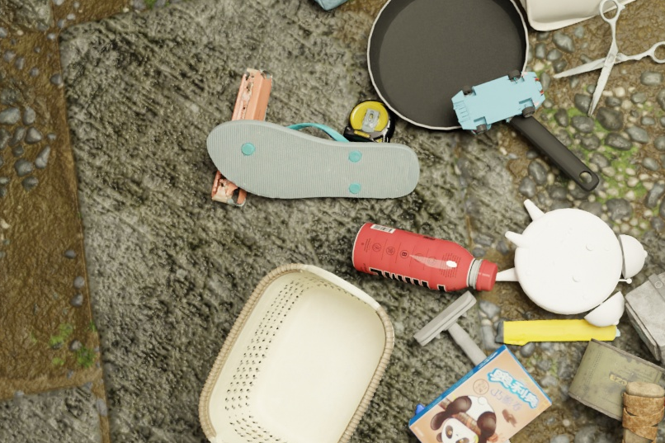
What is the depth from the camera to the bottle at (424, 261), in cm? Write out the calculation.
Opposite edges: (353, 245), (496, 280)
Physical span across the line of sight ≈ 18.1 cm
Apparent span = sqrt((496 - 353)^2 + (280 - 245)^2) = 147 px
Focal length ≈ 760 px
Distance = focal length * physical span / apparent span = 760 * 18.1 / 147 = 93.6 cm
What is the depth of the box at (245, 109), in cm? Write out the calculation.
Opposite edges: (256, 69), (226, 203)
Physical span across the line of sight ≈ 18.2 cm
Apparent span = sqrt((256 - 226)^2 + (203 - 69)^2) = 137 px
Distance = focal length * physical span / apparent span = 760 * 18.2 / 137 = 101.0 cm
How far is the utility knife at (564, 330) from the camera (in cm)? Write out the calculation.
Opposite edges: (497, 333), (617, 329)
Physical span across the line of sight ≈ 14.9 cm
Apparent span = sqrt((617 - 497)^2 + (333 - 329)^2) = 120 px
Distance = focal length * physical span / apparent span = 760 * 14.9 / 120 = 94.4 cm
